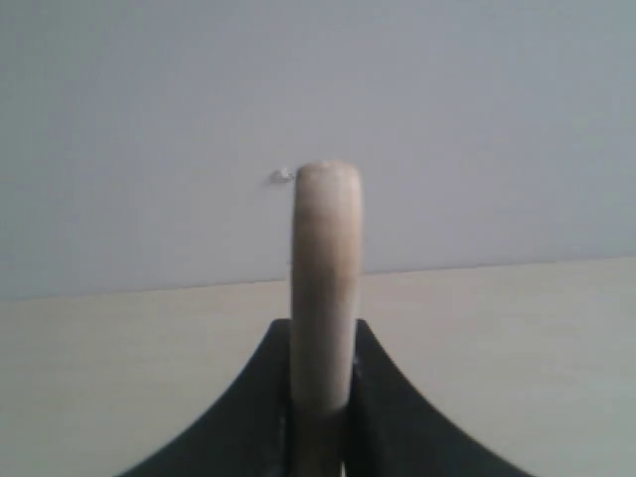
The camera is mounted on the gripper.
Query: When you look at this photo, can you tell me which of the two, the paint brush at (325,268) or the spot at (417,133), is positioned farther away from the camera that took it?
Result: The spot at (417,133) is deeper.
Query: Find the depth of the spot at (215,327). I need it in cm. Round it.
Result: Depth: 48 centimetres.
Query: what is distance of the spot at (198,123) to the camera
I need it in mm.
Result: Its depth is about 435 millimetres.
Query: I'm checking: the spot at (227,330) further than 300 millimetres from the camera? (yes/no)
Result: yes
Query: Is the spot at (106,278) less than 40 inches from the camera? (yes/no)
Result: yes
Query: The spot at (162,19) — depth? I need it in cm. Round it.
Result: Depth: 39 centimetres.
